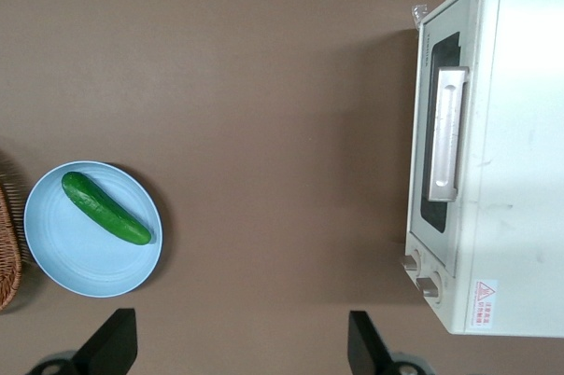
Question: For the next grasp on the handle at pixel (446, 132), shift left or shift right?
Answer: right

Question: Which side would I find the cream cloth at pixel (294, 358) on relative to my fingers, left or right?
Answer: not found

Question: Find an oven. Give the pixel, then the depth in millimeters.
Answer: (519, 149), 334 millimetres

